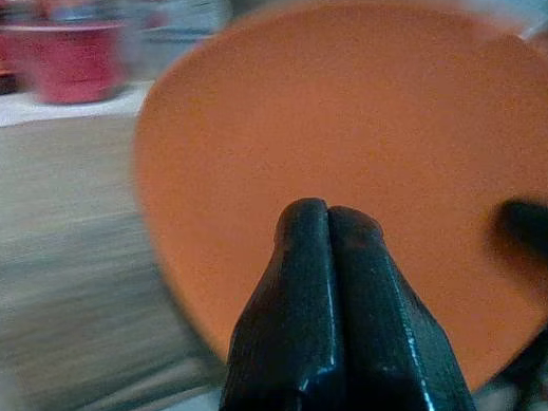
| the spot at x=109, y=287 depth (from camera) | 27 cm |
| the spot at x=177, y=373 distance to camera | 34 cm |
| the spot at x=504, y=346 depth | 20 cm |
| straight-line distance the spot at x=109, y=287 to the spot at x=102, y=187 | 7 cm |
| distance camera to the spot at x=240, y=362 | 6 cm |
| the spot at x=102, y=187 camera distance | 30 cm |
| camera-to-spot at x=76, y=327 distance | 27 cm |
